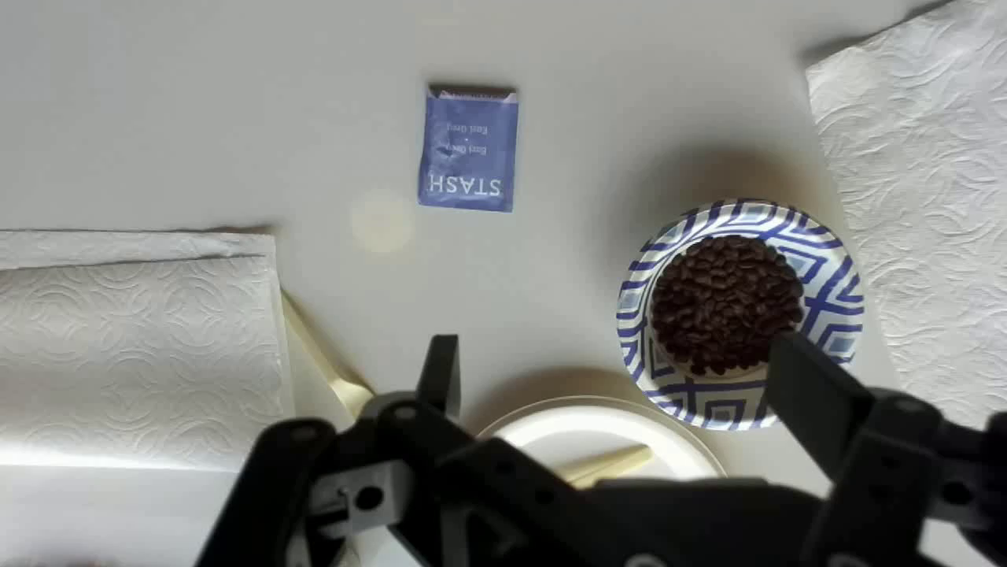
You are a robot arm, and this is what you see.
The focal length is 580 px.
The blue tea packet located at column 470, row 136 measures 6 cm across.
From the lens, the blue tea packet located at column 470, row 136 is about 38 cm away.
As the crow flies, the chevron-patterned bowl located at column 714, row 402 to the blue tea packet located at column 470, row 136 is 24 cm.
